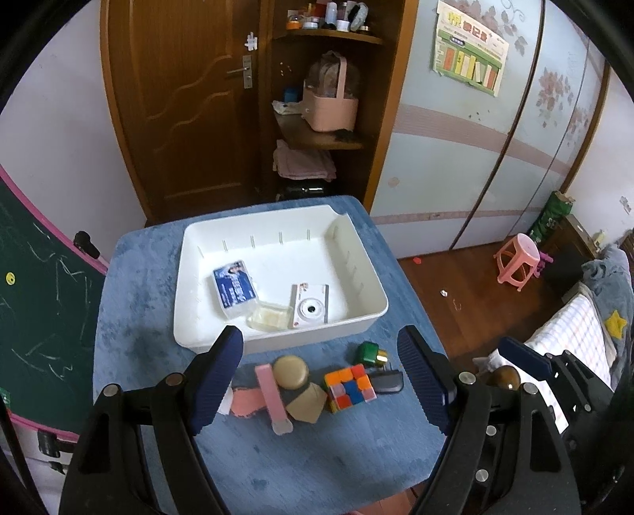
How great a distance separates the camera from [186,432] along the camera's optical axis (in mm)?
51

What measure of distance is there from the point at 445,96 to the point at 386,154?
0.340 meters

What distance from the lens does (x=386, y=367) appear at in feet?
1.184

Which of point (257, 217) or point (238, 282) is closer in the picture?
point (238, 282)

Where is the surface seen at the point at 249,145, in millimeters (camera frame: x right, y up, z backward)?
(-391, 681, -1233)

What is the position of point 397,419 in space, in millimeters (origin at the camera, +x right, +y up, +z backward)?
(122, -237, -306)

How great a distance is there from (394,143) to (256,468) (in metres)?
0.967

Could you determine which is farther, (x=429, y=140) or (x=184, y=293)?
(x=429, y=140)

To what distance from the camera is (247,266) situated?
1.526 feet

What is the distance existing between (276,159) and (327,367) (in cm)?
106.0

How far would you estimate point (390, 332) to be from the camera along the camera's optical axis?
1.318 feet

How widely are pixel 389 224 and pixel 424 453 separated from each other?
1002mm

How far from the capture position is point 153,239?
1.606ft

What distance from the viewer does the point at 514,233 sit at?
1.616 meters

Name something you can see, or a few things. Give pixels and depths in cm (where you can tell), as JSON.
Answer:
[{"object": "clear case", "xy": [270, 316]}, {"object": "floss box", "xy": [234, 286], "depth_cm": 36.2}, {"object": "white bin", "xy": [357, 254], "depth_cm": 42.8}]

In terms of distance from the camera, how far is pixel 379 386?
322 millimetres

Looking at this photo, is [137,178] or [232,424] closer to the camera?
[232,424]

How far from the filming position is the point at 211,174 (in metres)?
1.299
